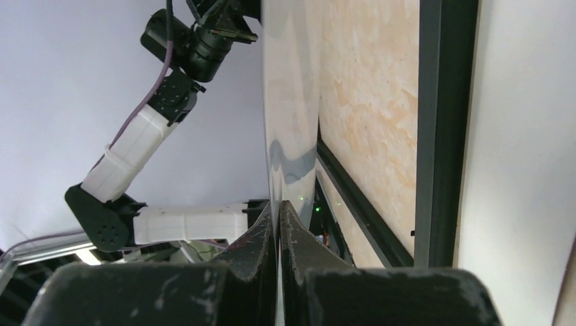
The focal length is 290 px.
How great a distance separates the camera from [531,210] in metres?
0.106

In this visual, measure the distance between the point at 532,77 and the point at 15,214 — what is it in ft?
3.575

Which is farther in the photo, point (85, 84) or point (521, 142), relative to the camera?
point (85, 84)

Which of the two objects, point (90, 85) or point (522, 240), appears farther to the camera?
point (90, 85)

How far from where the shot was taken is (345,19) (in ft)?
0.814

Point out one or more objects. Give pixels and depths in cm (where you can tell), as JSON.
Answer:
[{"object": "mat", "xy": [523, 170], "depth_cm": 10.5}, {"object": "thin clear sheet", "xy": [292, 102]}]

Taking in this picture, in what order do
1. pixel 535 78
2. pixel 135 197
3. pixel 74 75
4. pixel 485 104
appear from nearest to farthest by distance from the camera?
pixel 535 78, pixel 485 104, pixel 74 75, pixel 135 197

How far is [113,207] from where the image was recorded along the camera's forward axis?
0.491m

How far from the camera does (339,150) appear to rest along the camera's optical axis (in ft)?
1.205

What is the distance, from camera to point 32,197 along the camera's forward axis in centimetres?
77.0

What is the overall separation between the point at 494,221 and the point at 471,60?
0.069 meters

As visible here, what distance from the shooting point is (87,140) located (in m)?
0.699

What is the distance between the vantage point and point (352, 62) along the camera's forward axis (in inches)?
9.99

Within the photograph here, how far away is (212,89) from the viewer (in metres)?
0.681

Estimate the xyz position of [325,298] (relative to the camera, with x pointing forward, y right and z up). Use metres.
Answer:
(0.031, 0.004, -0.014)

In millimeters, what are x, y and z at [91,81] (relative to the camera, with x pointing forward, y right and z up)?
(619, -420, 179)

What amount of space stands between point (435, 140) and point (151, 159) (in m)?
0.764

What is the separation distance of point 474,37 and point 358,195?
8.73 inches
